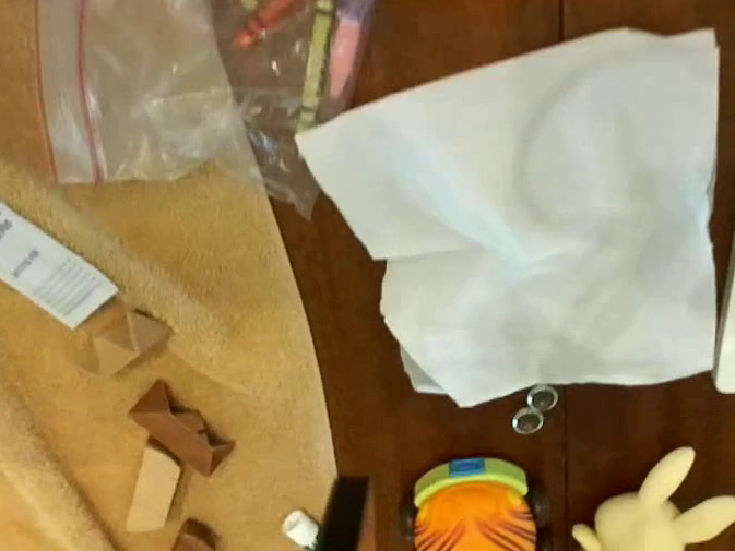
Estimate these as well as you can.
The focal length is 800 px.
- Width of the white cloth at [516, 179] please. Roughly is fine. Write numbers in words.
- One hundred seventy-eight millimetres.
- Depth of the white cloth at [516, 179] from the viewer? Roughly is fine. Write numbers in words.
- Four hundred one millimetres.
